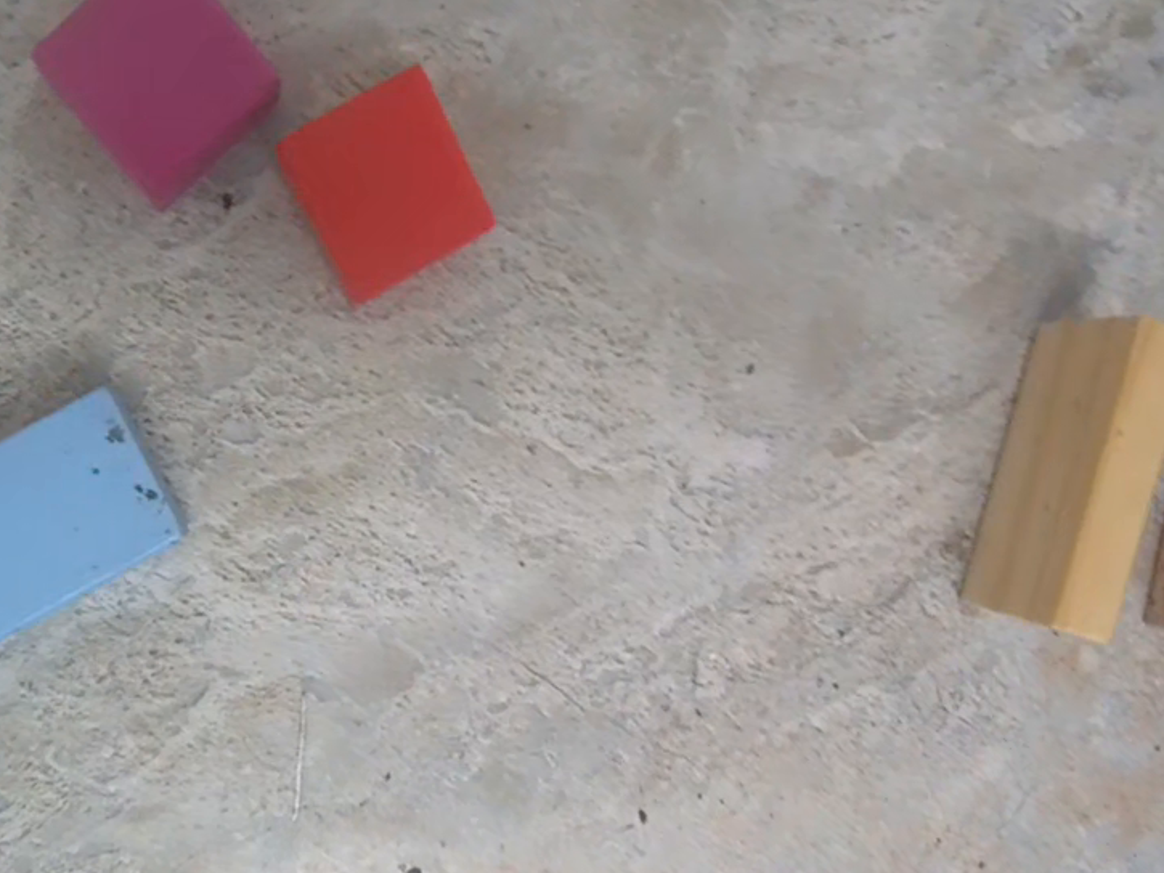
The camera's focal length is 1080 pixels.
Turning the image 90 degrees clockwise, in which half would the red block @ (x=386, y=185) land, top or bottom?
top
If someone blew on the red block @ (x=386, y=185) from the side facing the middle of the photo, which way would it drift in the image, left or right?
left
